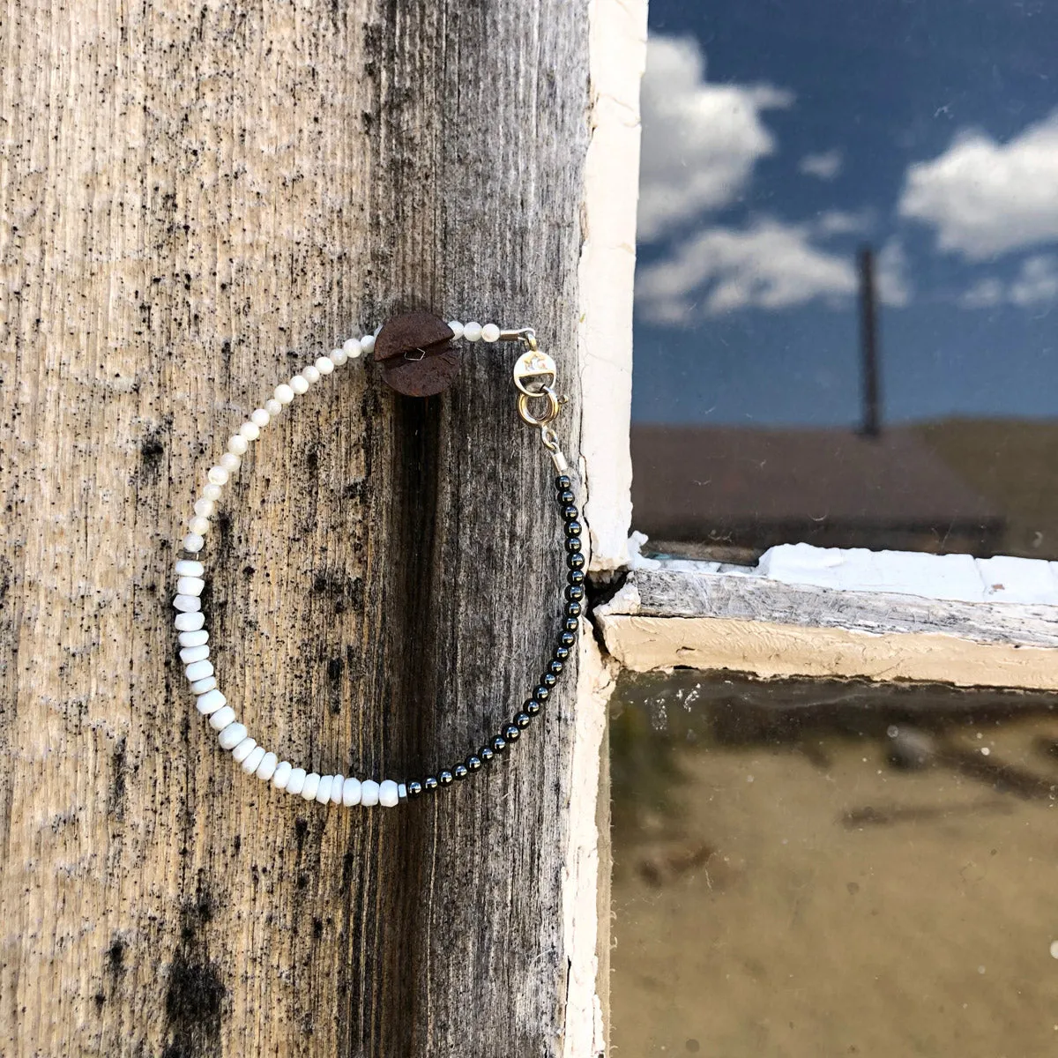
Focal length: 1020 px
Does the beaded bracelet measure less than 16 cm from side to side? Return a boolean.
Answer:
true
